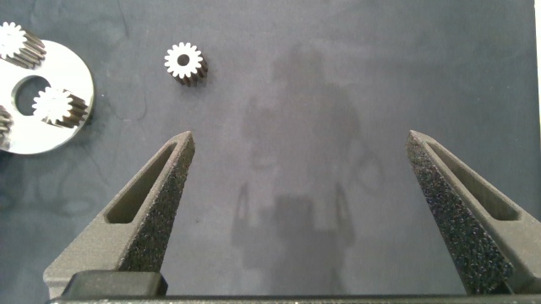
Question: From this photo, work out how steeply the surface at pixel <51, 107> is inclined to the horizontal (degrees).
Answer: 2

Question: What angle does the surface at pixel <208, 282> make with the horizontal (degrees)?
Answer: 0

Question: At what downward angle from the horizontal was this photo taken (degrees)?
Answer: 82

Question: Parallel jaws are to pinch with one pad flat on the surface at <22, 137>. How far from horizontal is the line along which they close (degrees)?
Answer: 87

